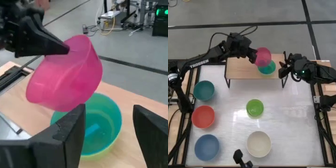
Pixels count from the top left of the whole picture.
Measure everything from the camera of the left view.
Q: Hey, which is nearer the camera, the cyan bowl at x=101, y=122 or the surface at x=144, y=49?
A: Looking at the cyan bowl at x=101, y=122 and the surface at x=144, y=49, what sits nearer the lens is the cyan bowl at x=101, y=122.
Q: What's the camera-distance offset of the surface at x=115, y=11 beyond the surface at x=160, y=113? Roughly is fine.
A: Measured from the camera, the surface at x=115, y=11 sits behind the surface at x=160, y=113 by 2.6 metres.
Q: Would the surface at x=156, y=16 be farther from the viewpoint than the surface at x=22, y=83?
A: yes
